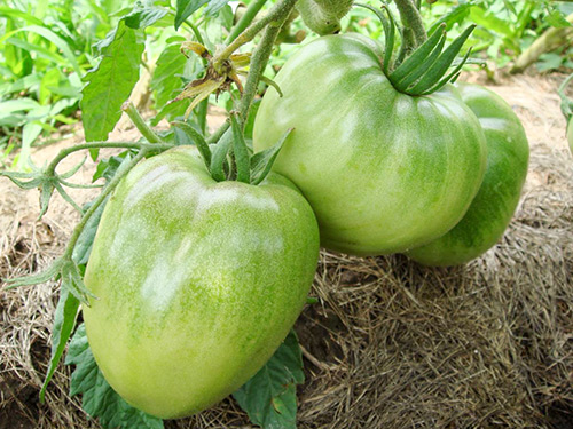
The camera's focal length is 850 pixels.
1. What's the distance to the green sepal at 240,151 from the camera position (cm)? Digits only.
32.7
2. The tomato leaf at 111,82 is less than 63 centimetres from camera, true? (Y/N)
Y
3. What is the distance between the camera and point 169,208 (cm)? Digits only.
31.5
